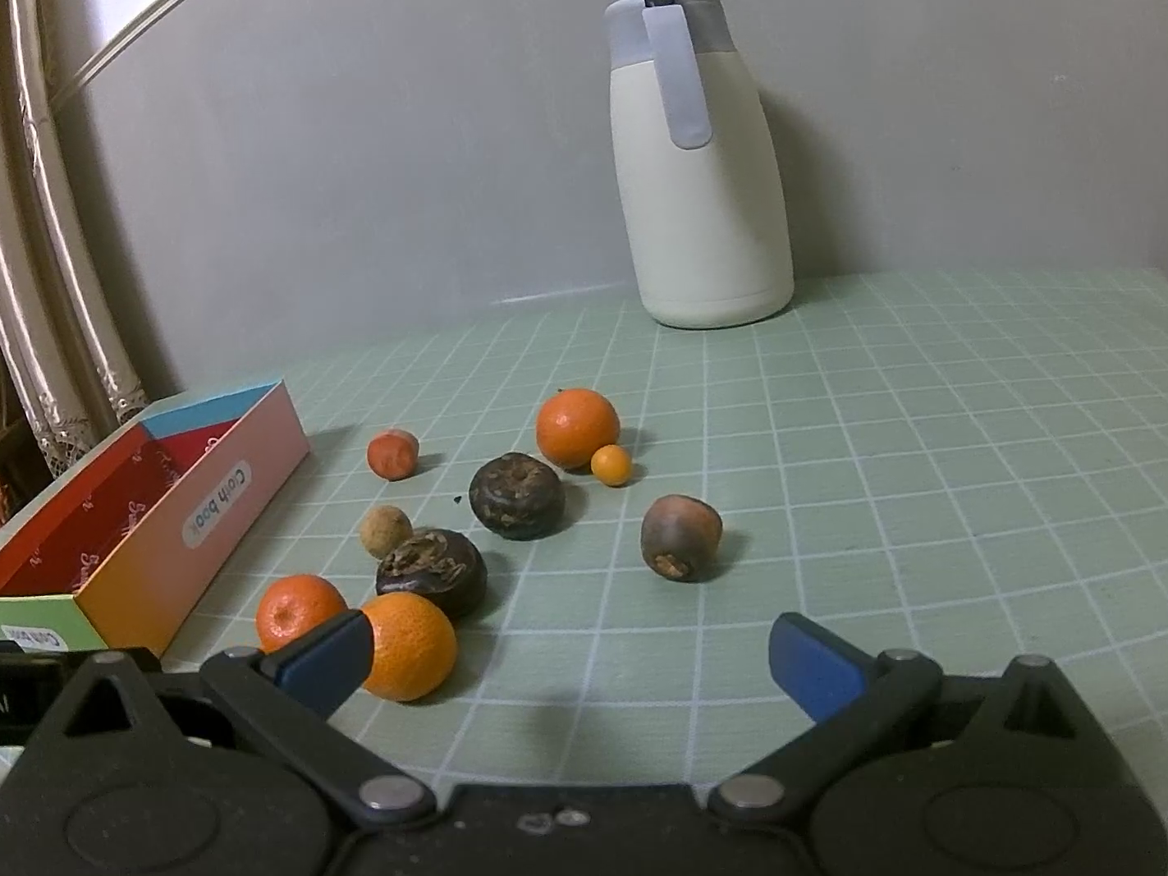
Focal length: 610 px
<question>The grey lid at pixel column 631, row 35 and the brown fruit at pixel column 681, row 537: which one is nearer to the camera?</question>
<answer>brown fruit</answer>
<question>How wide is the brown fruit at pixel column 681, row 537, so I know how far to open the claw (cm)? Number only.</question>
<answer>3.0</answer>
